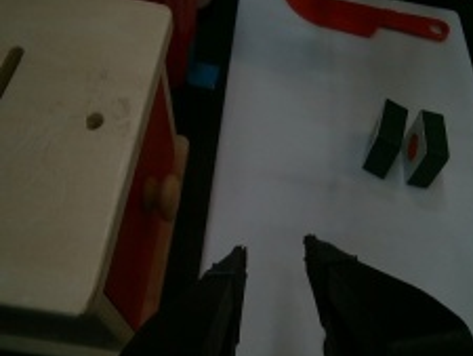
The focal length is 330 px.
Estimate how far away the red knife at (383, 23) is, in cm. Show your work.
Real span ≈ 18.7 cm
Opposite edges: (289, 3), (443, 37)
Span in the image = √((443 − 289)² + (37 − 3)²) = 158 px
Depth = focal length × real span / span in the image = 330 × 18.7 / 158 = 39.1 cm
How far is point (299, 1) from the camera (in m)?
0.389
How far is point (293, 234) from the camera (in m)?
0.277
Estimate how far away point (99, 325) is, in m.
0.171
